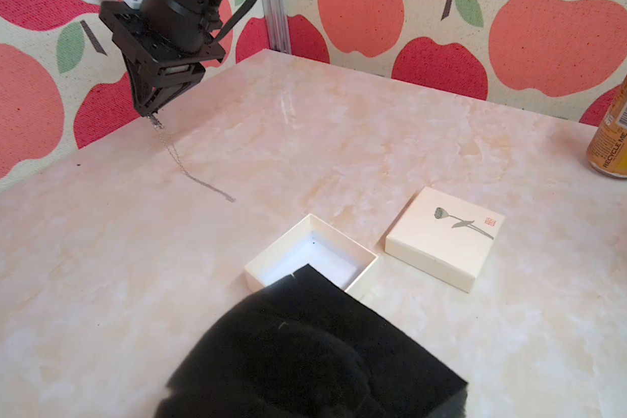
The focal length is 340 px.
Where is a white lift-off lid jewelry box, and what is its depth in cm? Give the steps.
Location: (441, 236)
Endpoints: (402, 215), (487, 255)
Apparent size = √((487 - 402)² + (255 - 215)²) = 94 px
True size ≈ 8.7 cm
Distance from the camera = focal length × true size / apparent size = 340 × 8.7 / 94 = 31.5 cm
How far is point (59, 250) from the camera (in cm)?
35.8
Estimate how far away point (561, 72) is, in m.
0.523
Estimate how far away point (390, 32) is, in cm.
63.1
